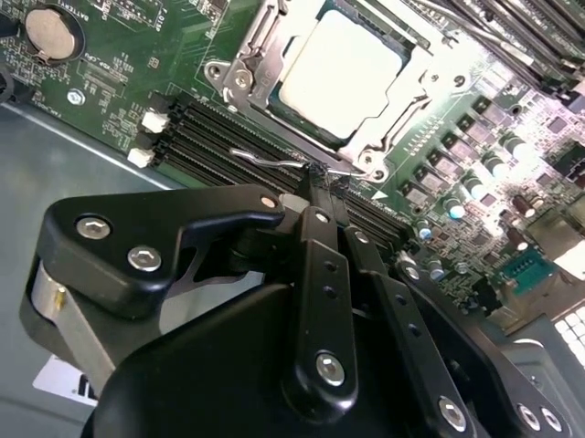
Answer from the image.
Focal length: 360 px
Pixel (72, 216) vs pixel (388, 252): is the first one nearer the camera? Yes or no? yes
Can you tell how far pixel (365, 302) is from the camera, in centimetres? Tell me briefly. Maybe 9.7 centimetres.
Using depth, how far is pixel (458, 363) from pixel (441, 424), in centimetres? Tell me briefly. Somewhere around 3.8 centimetres.
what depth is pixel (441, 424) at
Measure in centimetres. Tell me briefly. Around 6.1 centimetres.
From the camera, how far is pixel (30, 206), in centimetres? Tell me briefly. About 20.4 centimetres from the camera.
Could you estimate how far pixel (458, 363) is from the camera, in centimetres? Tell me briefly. Estimated at 9.4 centimetres.
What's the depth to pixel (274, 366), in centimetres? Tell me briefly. Around 6.6 centimetres.
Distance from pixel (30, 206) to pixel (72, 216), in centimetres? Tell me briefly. Just about 16.7 centimetres.
